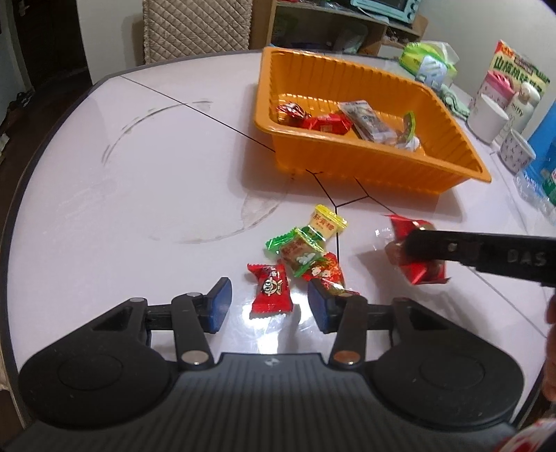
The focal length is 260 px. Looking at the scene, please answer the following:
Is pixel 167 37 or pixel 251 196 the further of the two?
pixel 167 37

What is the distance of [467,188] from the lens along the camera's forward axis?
0.307 meters

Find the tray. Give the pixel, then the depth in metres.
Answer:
(365, 170), 0.252 metres

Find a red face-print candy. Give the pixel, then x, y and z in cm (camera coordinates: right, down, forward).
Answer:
(270, 291), at (-0.1, 5.0, 17.4)

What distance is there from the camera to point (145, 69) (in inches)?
14.76

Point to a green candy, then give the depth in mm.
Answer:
[300, 251], 194 mm

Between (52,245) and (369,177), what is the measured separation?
33.4cm

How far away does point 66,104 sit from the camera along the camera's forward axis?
1.472 meters

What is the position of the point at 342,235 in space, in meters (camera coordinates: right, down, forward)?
(0.065, 0.015, 0.231)

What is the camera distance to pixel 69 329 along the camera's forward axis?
0.146 m

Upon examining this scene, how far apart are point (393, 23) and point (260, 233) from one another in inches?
53.46

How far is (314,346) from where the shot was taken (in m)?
0.173

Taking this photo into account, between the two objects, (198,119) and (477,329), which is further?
(198,119)

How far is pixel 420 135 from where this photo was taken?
0.339 metres

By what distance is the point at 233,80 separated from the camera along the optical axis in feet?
1.201

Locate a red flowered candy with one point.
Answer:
(325, 272)

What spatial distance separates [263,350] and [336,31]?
5.041ft

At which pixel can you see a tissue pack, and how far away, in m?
(427, 59), 0.407 m

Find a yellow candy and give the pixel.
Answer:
[327, 223]

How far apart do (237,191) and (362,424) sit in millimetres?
222

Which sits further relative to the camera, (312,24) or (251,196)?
(312,24)

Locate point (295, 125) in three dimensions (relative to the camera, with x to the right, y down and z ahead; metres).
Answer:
(0.028, -0.109, 0.289)

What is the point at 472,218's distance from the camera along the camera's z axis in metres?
0.273
